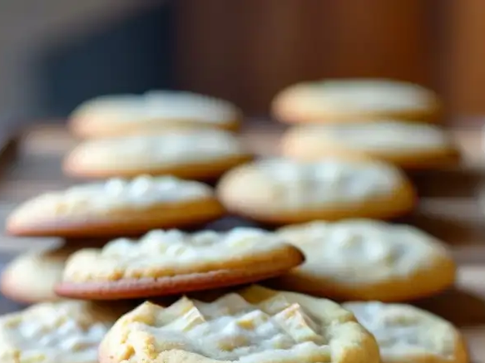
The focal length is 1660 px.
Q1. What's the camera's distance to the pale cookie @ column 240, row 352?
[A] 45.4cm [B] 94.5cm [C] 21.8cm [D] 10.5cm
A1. A

